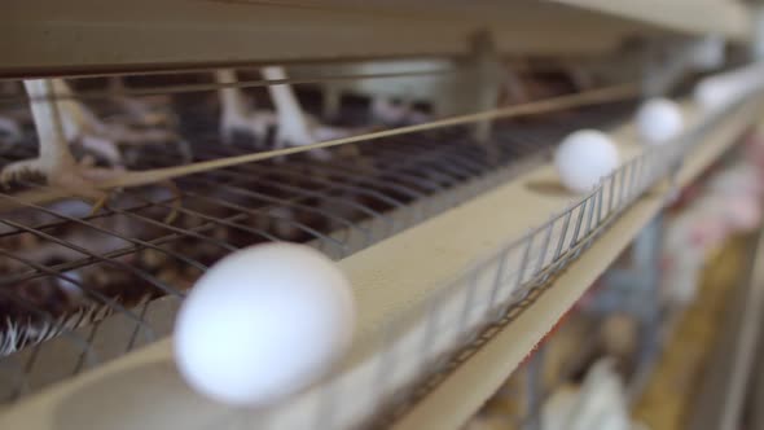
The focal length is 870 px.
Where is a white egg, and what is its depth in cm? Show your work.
Location: (264, 324)
Edge pixels: (180, 372), (346, 279)
Size in the image = √((346 - 180)² + (372 - 279)²) = 190 px
Physical size ≈ 5.0 cm
Distance from the camera = focal length × physical size / size in the image = 870 × 5.0 / 190 = 22.9 cm
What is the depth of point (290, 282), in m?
0.23
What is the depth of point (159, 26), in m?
0.33
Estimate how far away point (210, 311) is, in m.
0.23
